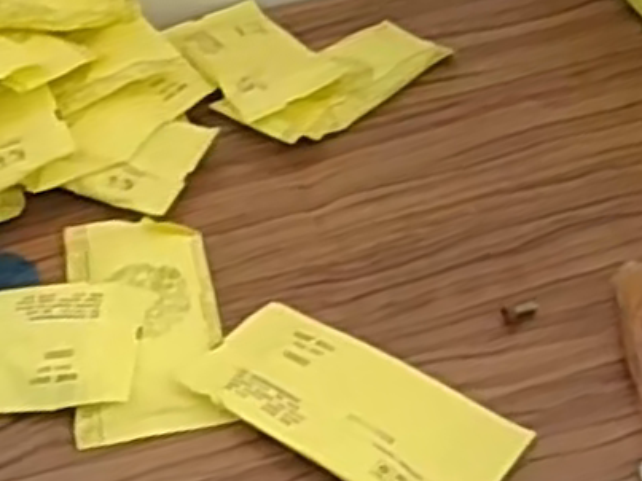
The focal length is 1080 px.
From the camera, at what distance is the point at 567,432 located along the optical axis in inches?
21.43

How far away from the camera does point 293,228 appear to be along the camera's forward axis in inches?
26.64

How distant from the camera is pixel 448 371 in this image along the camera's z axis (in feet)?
1.895

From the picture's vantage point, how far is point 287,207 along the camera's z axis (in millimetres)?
688

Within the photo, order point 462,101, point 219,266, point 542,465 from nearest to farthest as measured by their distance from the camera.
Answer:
point 542,465 → point 219,266 → point 462,101

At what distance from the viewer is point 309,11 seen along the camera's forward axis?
89.5cm

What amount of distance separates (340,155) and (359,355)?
0.632ft

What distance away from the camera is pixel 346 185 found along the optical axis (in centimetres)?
71.2

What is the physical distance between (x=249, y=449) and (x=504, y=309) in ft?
0.542

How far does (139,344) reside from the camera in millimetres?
597

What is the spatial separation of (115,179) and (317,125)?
141 mm

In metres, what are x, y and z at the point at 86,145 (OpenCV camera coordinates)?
(-0.157, -0.064, 0.722)

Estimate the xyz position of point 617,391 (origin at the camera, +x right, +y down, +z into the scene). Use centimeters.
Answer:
(15.2, 7.7, 55.5)

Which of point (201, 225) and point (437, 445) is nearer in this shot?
point (437, 445)

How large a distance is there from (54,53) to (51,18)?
0.041m

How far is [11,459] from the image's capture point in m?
0.561

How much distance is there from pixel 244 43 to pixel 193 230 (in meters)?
0.213

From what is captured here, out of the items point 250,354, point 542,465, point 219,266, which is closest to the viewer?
point 542,465

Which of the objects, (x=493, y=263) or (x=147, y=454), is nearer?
(x=147, y=454)

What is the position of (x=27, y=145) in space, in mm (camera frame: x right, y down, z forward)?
(-189, -61, 690)

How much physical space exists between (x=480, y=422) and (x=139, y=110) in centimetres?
33.1

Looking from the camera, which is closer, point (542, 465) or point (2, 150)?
point (542, 465)

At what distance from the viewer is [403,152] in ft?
2.420
